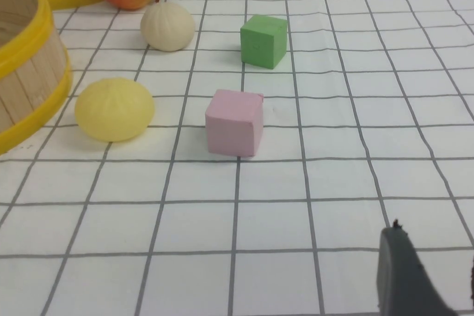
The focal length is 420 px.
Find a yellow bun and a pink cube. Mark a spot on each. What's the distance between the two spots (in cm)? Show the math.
Yellow bun: pixel (113, 109), depth ~ 29.3 cm
Pink cube: pixel (235, 109), depth ~ 29.1 cm
Gap across the image ~ 8.5 cm
Depth gap = 29.3 - 29.1 = 0.2 cm
Straight-line distance = sqrt(gap across the image**2 + depth gap**2) = sqrt(8.5**2 + 0.2**2) = 8.5 cm
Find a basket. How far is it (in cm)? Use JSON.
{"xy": [21, 73], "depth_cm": 29.7}
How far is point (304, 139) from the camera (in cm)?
32.2
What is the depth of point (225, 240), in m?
0.25
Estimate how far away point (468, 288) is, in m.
0.23
